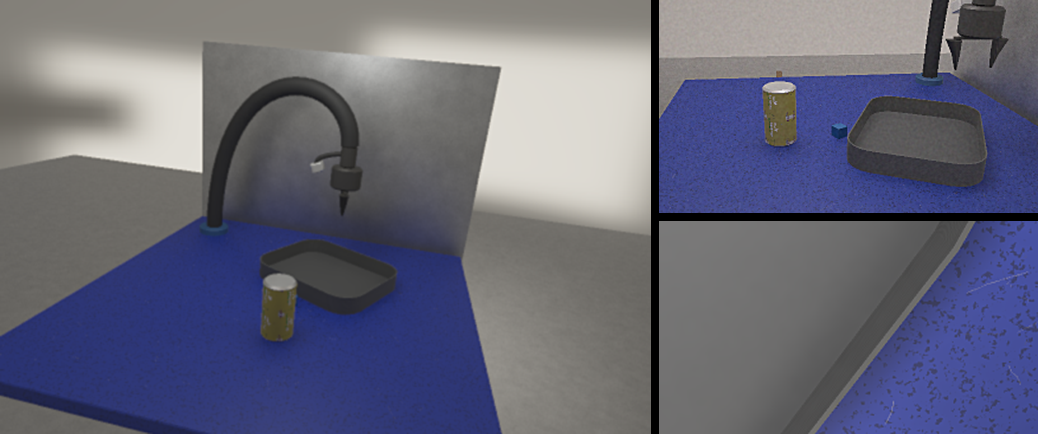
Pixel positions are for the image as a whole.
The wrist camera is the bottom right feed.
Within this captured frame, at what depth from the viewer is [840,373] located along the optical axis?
260 mm

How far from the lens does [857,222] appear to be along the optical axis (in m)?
0.259

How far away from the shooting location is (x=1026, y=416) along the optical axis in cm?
30.0

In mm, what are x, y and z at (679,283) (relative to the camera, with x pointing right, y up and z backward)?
(-82, 21, -265)

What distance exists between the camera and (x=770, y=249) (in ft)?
0.859

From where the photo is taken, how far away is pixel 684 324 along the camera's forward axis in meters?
0.272

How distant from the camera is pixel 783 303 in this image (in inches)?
10.66

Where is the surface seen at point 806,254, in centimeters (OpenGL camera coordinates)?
(-2.0, 3.5, -26.3)

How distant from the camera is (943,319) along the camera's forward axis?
0.919ft

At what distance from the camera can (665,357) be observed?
27.8 centimetres

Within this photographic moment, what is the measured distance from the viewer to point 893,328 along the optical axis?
234 mm
